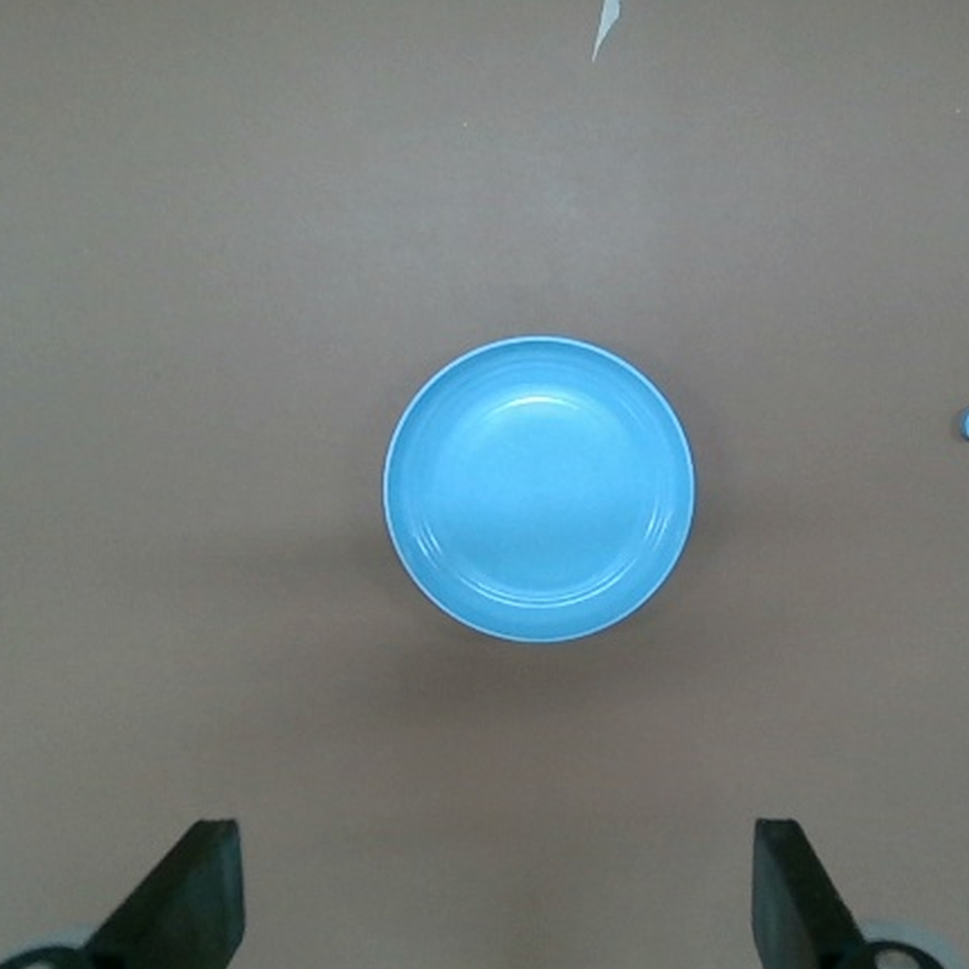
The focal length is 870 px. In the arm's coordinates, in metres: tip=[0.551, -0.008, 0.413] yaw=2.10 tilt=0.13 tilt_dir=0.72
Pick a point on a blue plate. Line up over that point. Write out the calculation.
Blue plate: at (539, 456)
Spot straight below the gripper: (521, 470)
Gap right in the image ~ 0.012 m
Gap up in the image ~ 0.008 m
Image right, in the arm's axes = (cos(yaw), sin(yaw)) = (cos(2.10), sin(2.10)) = (-0.505, 0.863)
Image up, in the arm's axes = (-sin(yaw), cos(yaw)) = (-0.863, -0.505)
Move = gap right * image right + gap up * image up = 0.012 * (-0.505, 0.863) + 0.008 * (-0.863, -0.505) = (-0.013, 0.006) m
New position = tip + move = (0.551, -0.008) + (-0.013, 0.006) = (0.538, -0.002) m
Distance to move = sqrt((-0.013)**2 + 0.006**2) = 0.014 m
Lined up to begin with (within 0.02 m)? 0.014 < 0.02, so yes
